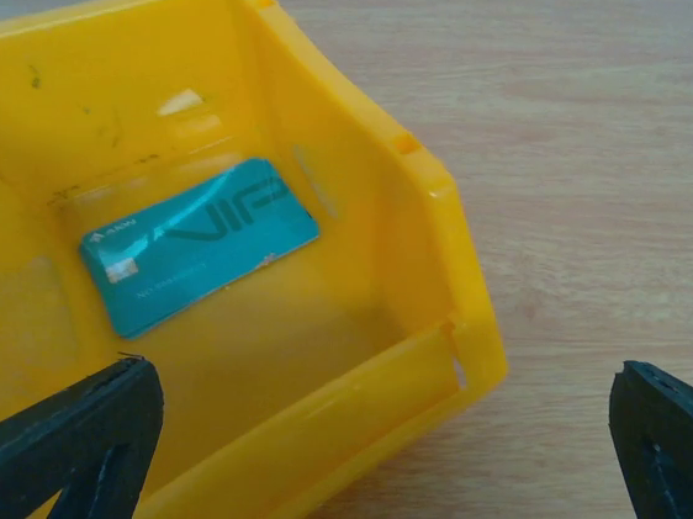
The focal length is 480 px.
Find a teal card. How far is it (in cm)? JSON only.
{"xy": [196, 245], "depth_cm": 19.9}
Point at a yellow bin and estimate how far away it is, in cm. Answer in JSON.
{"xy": [467, 297], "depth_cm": 13.2}
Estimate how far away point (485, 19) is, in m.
0.32
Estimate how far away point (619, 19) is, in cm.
32.7
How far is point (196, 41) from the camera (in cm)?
19.5
